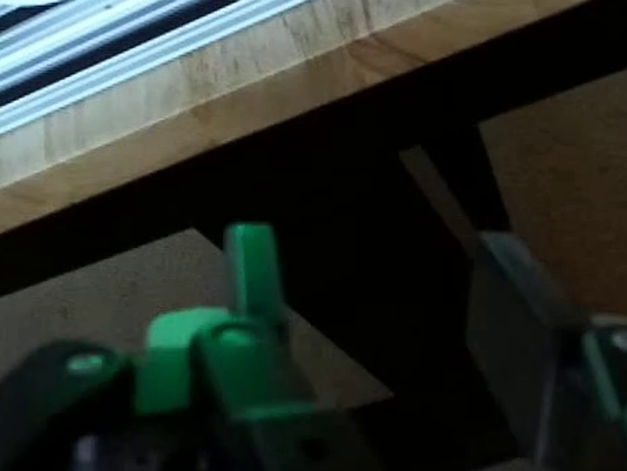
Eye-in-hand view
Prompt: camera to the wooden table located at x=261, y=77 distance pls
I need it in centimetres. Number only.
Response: 36

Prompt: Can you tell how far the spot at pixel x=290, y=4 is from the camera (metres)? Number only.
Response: 0.36

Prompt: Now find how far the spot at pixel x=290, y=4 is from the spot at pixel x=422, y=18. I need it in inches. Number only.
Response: 2

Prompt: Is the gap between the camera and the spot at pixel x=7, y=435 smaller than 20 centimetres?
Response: Yes.

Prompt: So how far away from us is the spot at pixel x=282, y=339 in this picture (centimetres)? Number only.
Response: 13

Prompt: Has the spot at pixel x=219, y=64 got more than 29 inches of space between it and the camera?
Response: No.

